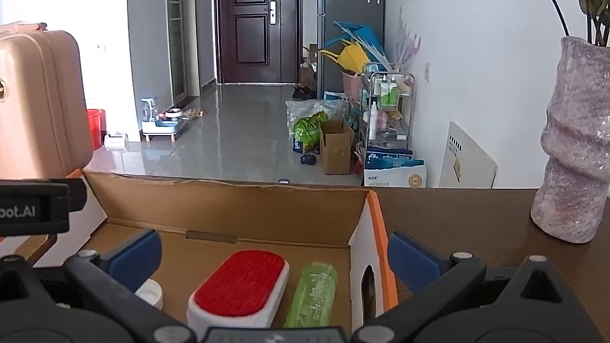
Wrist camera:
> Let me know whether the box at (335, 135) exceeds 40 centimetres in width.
No
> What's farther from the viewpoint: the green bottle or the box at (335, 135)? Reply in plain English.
The box is further away.
